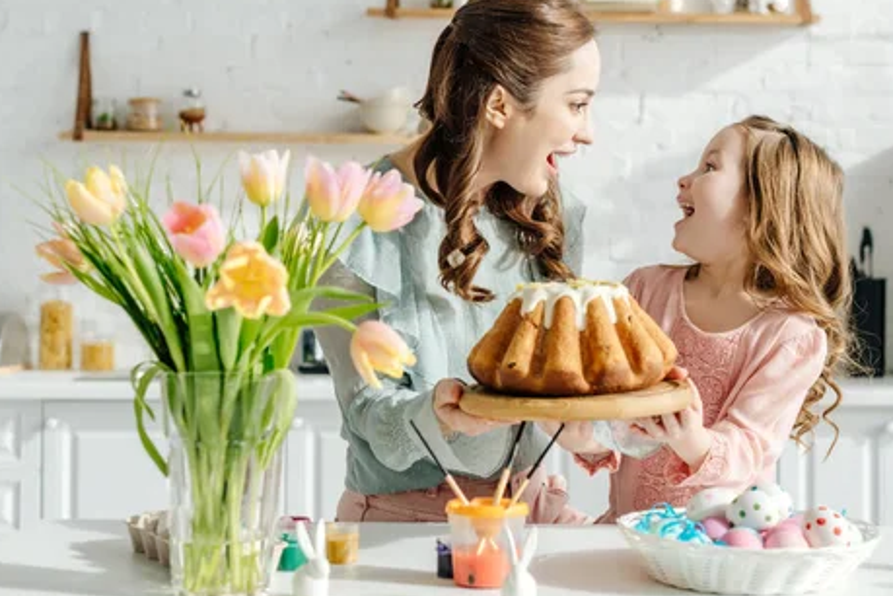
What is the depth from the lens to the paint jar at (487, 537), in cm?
170.8
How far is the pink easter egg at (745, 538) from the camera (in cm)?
169.1
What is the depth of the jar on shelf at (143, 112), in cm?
441.0
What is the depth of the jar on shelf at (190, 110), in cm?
443.0
